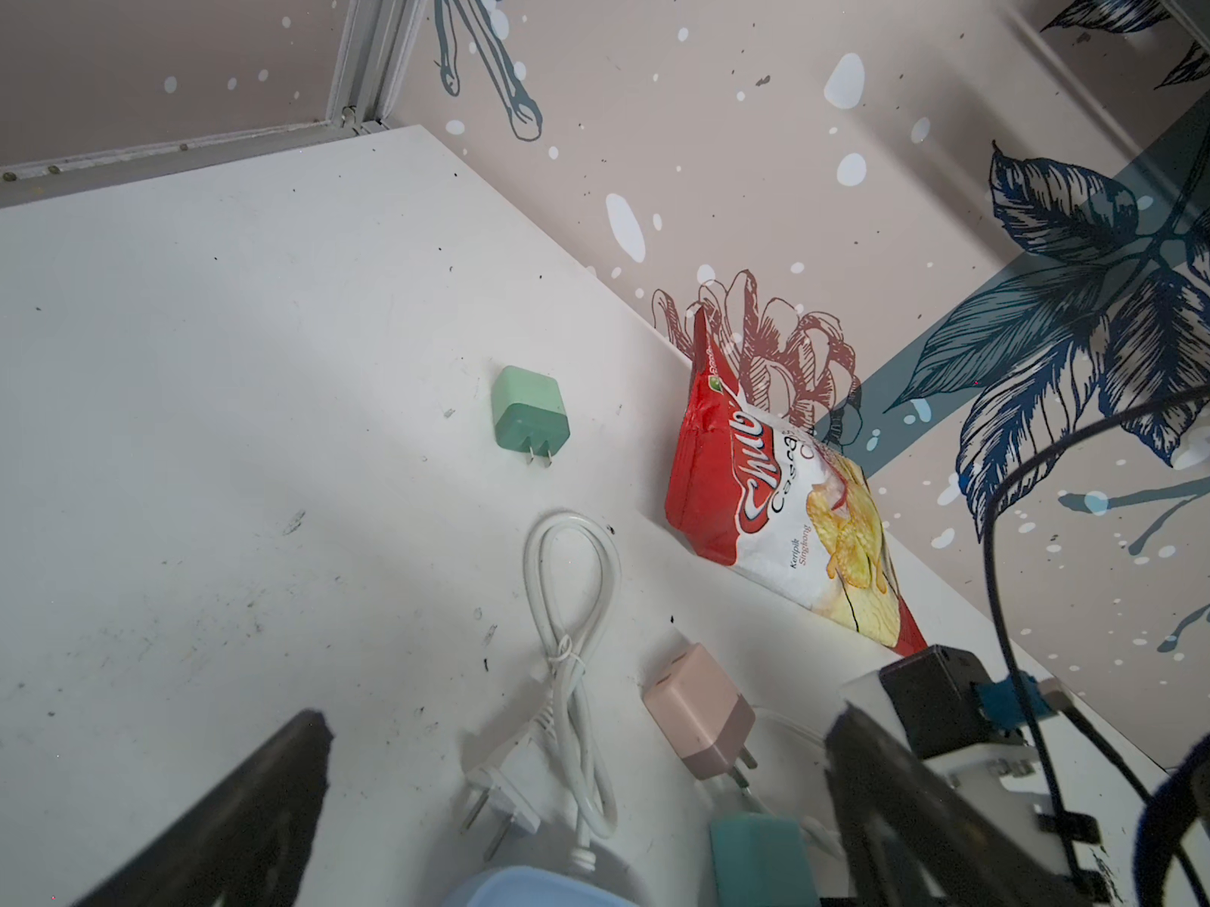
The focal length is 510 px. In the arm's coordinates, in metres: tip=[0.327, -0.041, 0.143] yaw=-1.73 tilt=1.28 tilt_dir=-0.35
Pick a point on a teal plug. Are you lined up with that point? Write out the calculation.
Teal plug: pixel (530, 420)
Going straight down, the gripper lands at: (358, 844)
Offset right in the image ≈ 0.039 m
Offset up in the image ≈ 0.191 m
Image right, in the arm's axes = (cos(yaw), sin(yaw)) = (cos(-1.73), sin(-1.73)) = (-0.159, -0.987)
Image up, in the arm's axes = (-sin(yaw), cos(yaw)) = (0.987, -0.159)
Move = offset right × image right + offset up × image up = 0.039 × (-0.159, -0.987) + 0.191 × (0.987, -0.159) = (0.182, -0.069) m
New position = tip + move = (0.327, -0.041) + (0.182, -0.069) = (0.509, -0.110) m
Distance to move = √(0.182² + (-0.069)²) = 0.195 m
Lined up (within 0.02 m)? 0.195 ≥ 0.02, so no
